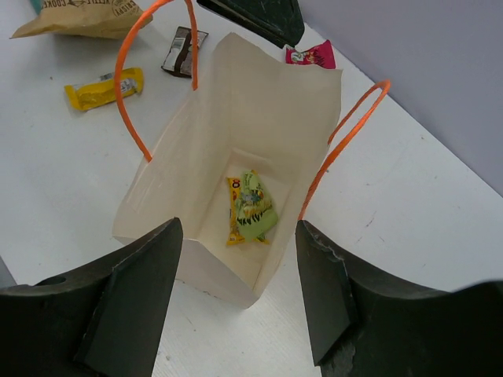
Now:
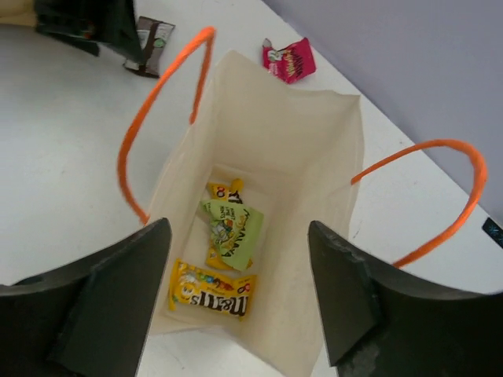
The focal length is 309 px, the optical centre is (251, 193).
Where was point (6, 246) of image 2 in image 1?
[57, 212]
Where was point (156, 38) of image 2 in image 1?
[190, 44]
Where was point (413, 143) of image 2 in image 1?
[436, 139]
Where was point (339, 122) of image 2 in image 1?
[328, 95]
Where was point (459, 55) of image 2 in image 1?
[475, 46]
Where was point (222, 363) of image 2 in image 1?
[230, 330]
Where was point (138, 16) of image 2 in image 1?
[177, 26]
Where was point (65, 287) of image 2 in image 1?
on the gripper
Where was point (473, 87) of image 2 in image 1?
[492, 77]
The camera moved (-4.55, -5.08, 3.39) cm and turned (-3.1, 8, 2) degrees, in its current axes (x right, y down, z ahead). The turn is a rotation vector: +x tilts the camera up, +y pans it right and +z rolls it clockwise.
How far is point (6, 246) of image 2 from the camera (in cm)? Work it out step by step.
Same point in image 1: (57, 212)
Lens distortion: small
Without the rotation = (57, 212) rotated by (3.1, -8, -2) degrees = (-8, 205)
Shift in y = 205 − 246 = -41 px
Pixels from centre = 205 − 193 = 12 px
Depth = (focal length × move down − pixels from centre × move ahead) / shift = (309 × (-5.08) − 12 × 3.39) / (-41) = (-1569.72 − 40.68) / (-41) = -1610.4 / (-41) = 39.3 cm
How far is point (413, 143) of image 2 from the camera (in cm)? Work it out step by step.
Same point in image 1: (436, 139)
Lens distortion: small
Without the rotation = (436, 139) rotated by (3.1, -8, -2) degrees = (381, 121)
Shift in x = 381 − 413 = -32 px
Pixels from centre = 381 − 251 = 130 px
Depth = (focal length × move right − pixels from centre × move ahead) / shift = (309 × (-4.55) − 130 × 3.39) / (-32) = (-1405.95 − 440.7) / (-32) = -1846.65 / (-32) = 57.7 cm
